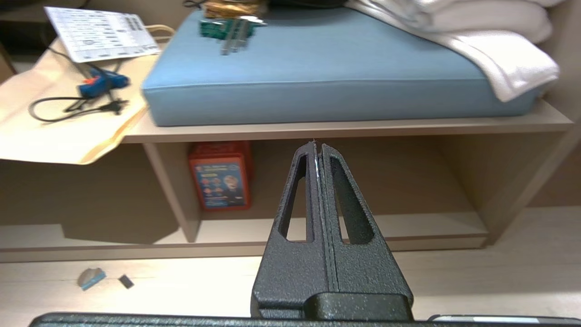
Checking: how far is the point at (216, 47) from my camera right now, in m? The point at (216, 47) sits about 0.575 metres away.
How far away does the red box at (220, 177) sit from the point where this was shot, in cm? I'd estimate 76.5 centimetres.
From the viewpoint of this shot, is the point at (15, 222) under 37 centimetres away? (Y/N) N.
